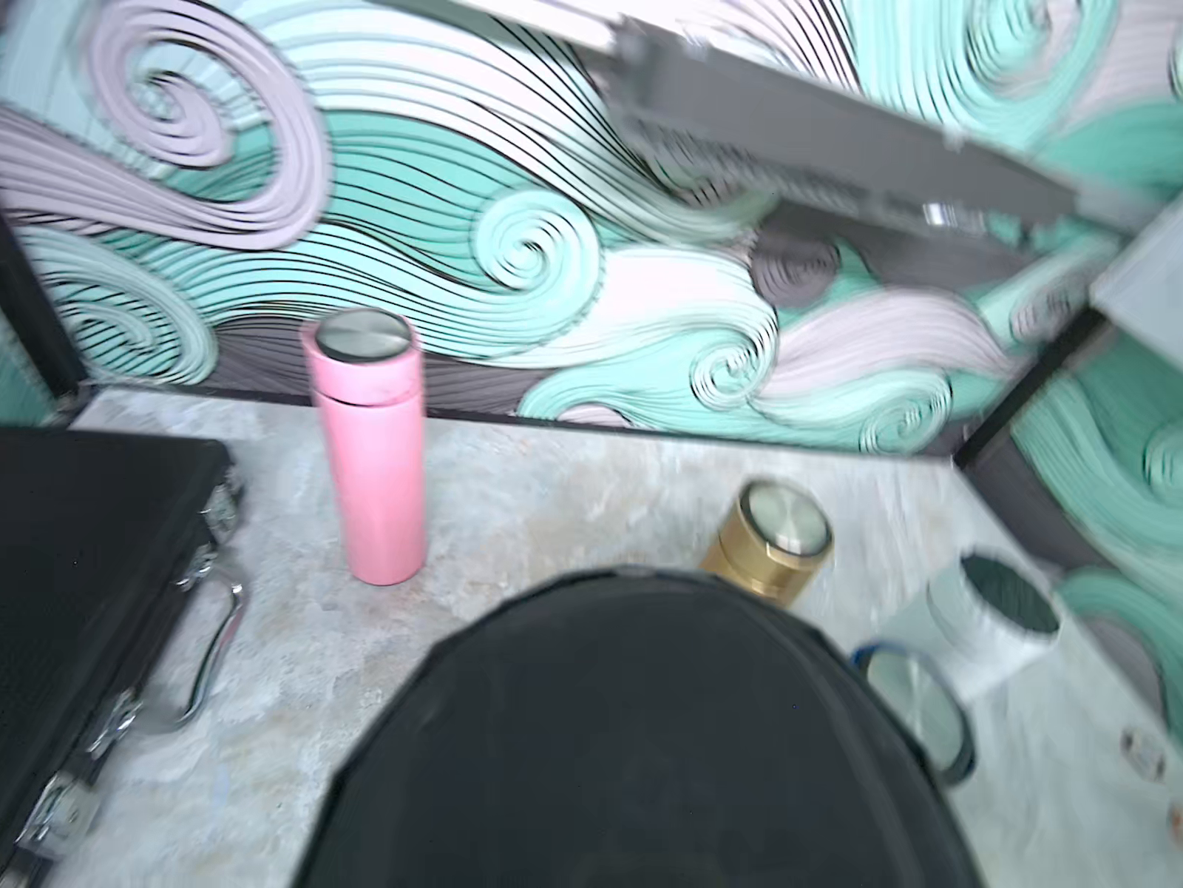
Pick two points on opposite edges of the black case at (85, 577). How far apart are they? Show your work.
True size ≈ 26.0 cm
Edge pixels: (85, 432), (85, 818)
Size in pixels = 818 − 432 = 386 px
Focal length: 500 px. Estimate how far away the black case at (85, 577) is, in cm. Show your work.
Depth = focal length × true size ÷ size in pixels = 500 × 26.0 ÷ 386 = 33.7 cm
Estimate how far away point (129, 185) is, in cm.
42.9
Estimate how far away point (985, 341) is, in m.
0.72
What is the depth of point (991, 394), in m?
0.80
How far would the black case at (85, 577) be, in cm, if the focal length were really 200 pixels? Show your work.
Depth = focal length × true size ÷ size in pixels = 200 × 26.0 ÷ 386 = 13.5 cm
